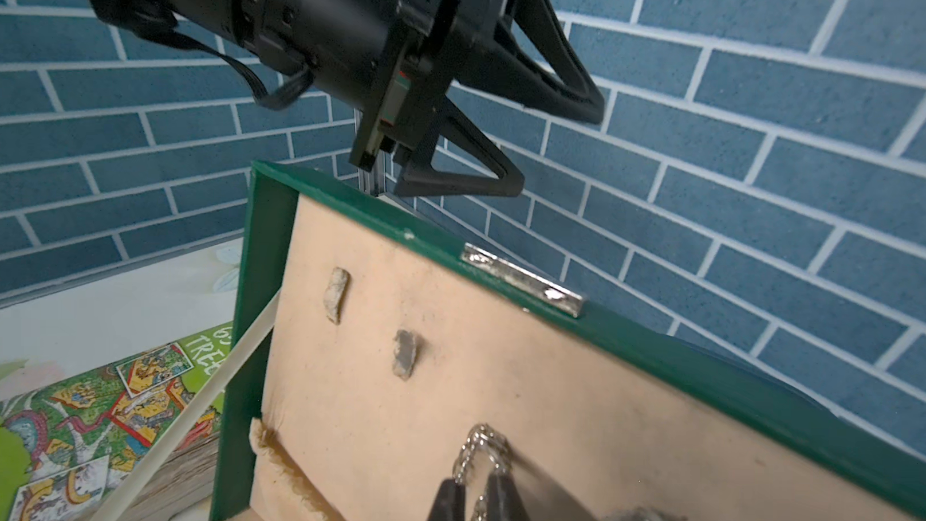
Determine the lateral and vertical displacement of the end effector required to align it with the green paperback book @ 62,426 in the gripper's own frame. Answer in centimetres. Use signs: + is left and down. +25.7, +10.1
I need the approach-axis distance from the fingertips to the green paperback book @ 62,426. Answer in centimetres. 11.1
